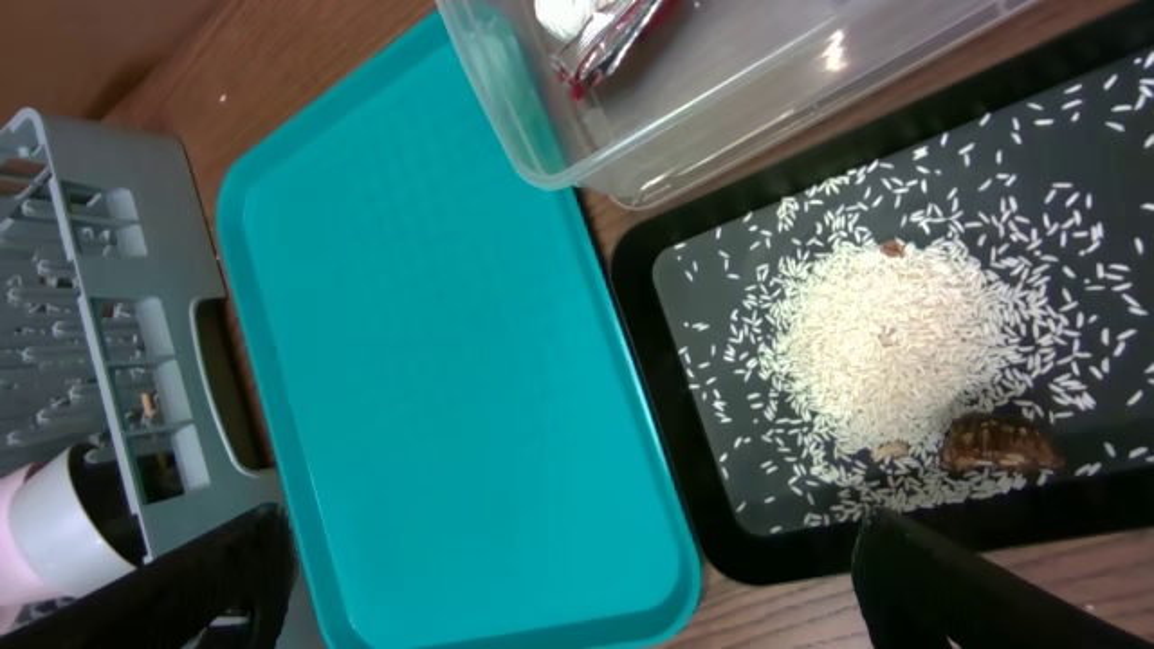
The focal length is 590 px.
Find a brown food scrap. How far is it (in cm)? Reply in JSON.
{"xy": [996, 440], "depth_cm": 25.5}
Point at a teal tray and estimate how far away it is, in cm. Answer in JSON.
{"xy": [487, 511], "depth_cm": 38.6}
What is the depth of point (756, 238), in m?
0.312
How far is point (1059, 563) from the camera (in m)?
0.259
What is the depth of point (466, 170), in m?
0.391
